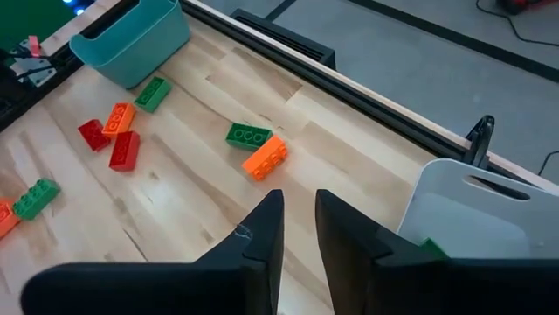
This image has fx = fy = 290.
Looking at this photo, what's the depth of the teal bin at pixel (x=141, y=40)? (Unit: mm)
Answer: 493 millimetres
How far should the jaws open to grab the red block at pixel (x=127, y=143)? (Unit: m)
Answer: 0.037 metres
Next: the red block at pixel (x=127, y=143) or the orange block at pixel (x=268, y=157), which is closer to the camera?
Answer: the orange block
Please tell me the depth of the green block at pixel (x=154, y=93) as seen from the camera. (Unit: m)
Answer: 0.505 metres
